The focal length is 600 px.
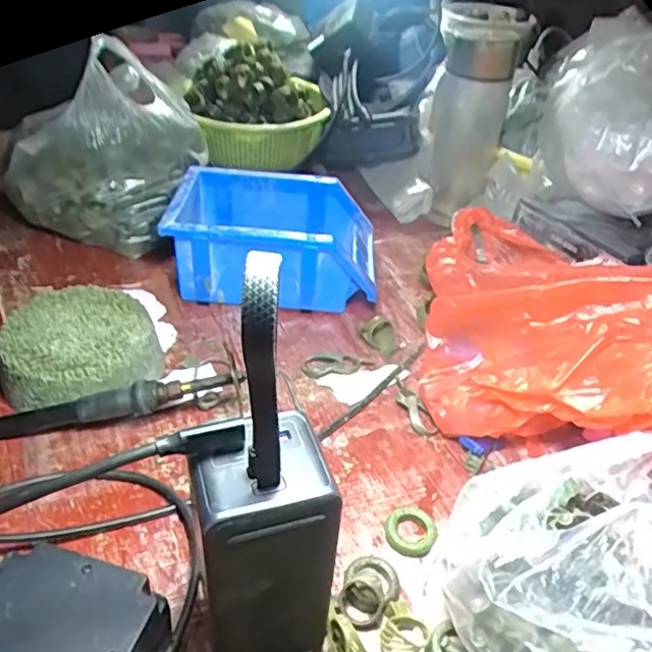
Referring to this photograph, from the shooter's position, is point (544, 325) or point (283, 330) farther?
point (283, 330)

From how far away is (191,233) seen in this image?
49.9cm

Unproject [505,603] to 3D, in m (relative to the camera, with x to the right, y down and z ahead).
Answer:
(0.079, 0.121, 0.264)

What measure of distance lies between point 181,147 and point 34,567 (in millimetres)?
473

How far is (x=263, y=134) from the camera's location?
29.37 inches

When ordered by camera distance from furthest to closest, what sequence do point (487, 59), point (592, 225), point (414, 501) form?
point (487, 59) → point (592, 225) → point (414, 501)

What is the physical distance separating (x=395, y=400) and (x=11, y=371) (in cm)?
27.1

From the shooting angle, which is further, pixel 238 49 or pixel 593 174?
pixel 238 49

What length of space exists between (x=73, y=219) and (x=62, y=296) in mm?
162

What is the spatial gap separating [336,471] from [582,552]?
164 mm

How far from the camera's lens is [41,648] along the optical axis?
0.845 feet

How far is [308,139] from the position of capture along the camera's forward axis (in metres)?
0.778

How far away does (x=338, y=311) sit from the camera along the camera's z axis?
1.821ft

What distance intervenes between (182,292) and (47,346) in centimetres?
16.0

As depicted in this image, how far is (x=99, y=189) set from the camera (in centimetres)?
57.8

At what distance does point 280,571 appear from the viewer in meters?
0.243

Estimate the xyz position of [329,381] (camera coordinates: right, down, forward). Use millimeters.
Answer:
(3, 43, 472)

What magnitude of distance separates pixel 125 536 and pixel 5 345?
0.542 feet

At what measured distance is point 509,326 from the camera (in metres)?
0.427

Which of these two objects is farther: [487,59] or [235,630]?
[487,59]

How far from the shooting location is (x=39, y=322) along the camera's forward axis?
42.9 centimetres

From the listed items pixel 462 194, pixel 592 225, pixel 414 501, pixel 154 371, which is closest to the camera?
pixel 414 501

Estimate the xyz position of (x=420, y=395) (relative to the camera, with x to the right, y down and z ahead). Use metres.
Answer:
(0.070, 0.052, 0.448)
